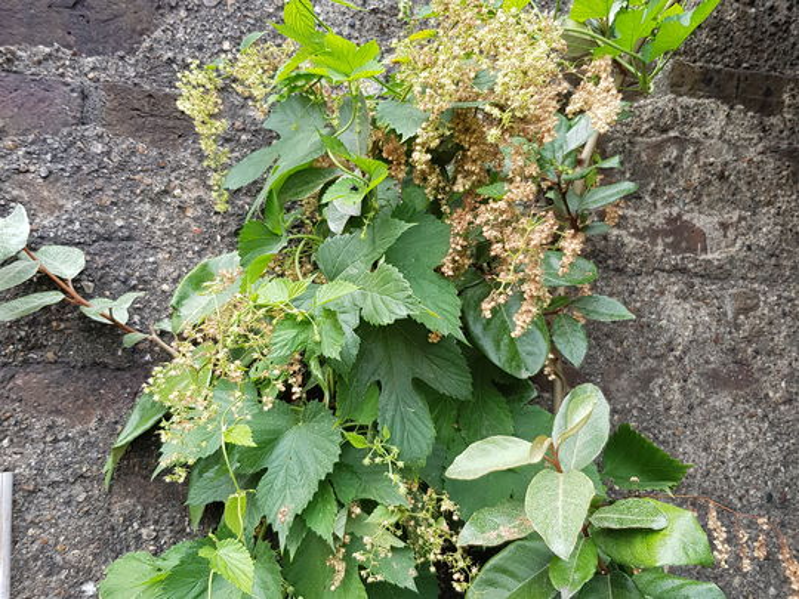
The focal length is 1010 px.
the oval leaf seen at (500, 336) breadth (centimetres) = 6
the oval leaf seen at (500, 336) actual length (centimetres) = 10
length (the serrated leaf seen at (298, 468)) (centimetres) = 11
